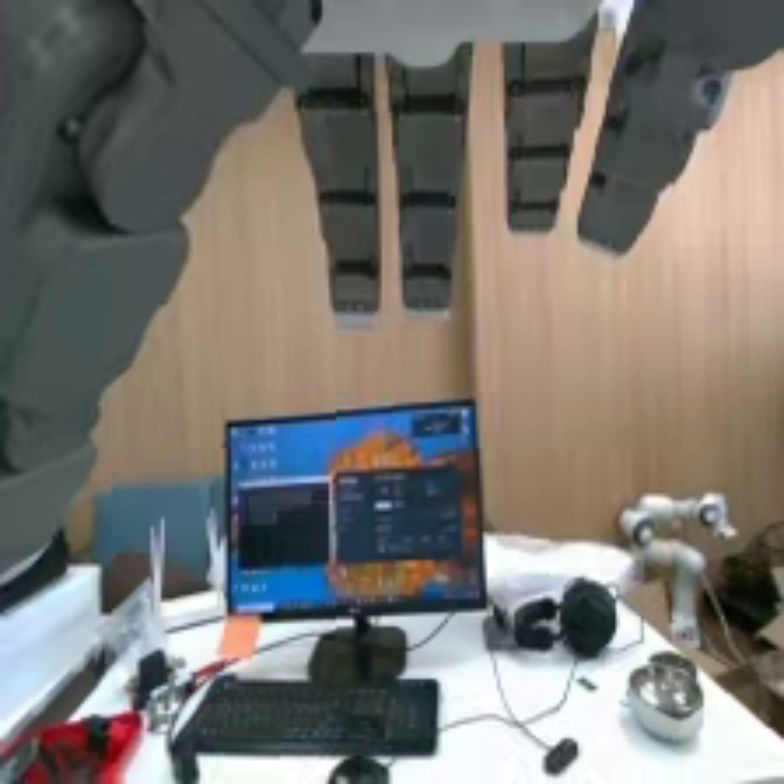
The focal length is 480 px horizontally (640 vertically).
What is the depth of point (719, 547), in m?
2.802
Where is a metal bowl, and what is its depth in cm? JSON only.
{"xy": [666, 705], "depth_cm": 73.6}
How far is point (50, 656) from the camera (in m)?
1.025
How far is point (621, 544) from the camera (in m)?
2.622
